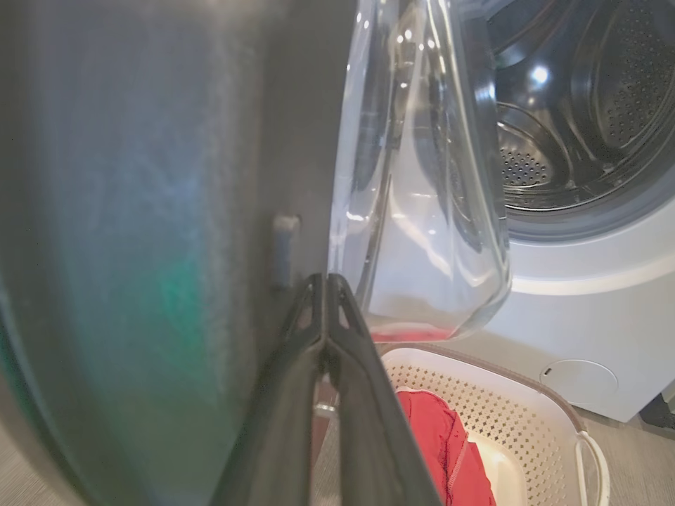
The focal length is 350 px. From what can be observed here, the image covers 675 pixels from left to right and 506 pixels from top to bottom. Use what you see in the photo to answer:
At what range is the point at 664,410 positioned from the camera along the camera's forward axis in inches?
22.03

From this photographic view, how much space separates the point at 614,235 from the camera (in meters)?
0.438

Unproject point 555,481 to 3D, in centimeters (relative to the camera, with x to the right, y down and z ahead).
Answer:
(28.7, 30.0, 45.1)

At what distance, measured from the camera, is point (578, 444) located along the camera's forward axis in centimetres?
43.5

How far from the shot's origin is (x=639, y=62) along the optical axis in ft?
1.098

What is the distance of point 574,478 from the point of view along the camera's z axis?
42.0 cm

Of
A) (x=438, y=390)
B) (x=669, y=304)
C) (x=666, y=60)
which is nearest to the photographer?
(x=666, y=60)

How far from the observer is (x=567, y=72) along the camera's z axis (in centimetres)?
36.9

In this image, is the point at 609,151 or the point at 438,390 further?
the point at 438,390

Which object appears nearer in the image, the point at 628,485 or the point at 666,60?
the point at 666,60

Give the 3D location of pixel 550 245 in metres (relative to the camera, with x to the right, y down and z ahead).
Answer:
(0.296, -0.010, 0.481)

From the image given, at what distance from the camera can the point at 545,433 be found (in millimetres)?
491

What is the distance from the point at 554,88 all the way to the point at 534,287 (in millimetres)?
277

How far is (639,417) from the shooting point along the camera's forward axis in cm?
62.0

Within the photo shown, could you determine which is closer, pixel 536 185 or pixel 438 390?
pixel 536 185

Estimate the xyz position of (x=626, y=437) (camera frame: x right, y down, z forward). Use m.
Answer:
(0.501, 0.321, 0.589)

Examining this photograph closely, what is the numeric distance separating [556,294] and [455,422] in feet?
0.759

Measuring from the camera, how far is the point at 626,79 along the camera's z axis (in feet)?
1.143

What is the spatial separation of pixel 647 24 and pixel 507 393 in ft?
1.560

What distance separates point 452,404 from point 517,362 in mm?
140

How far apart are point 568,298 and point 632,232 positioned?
0.391 feet

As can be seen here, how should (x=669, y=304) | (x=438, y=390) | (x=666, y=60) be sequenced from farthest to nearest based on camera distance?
(x=438, y=390) > (x=669, y=304) > (x=666, y=60)

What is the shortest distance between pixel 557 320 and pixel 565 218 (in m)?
0.162
